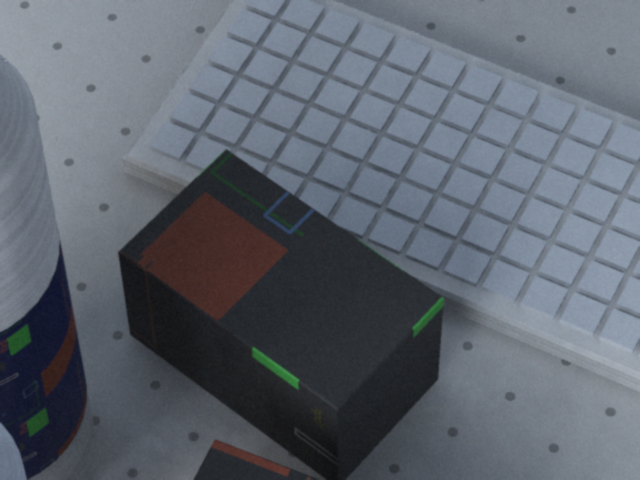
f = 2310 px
Give the depth of the box at [282, 315] relative to the camera. Use centimeters. Answer in JSON.

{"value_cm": 96.1}

How far is the box at [282, 315] away from the keyboard at [425, 167] in centimeters? Answer in JSON.

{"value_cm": 14.0}

Estimate the real-world distance between the spot at pixel [548, 305] and the spot at pixel [433, 327]. Use centimeters. Answer in JSON.

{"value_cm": 7.2}

Verify: the keyboard at [425, 167] has smaller depth from the camera than the spot at pixel [62, 377]. Answer in JSON.

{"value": false}

What depth does the camera see the spot at pixel [208, 61] at in centimeters? Answer in JSON.

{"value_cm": 110.4}

What's the range from the camera to the spot at pixel [205, 415] in centimeters? Answer in JSON.

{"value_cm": 101.5}

How far are the spot at pixel [62, 377] and the spot at pixel [205, 415] from each other in centimeters? Answer in JSON.

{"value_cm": 10.9}

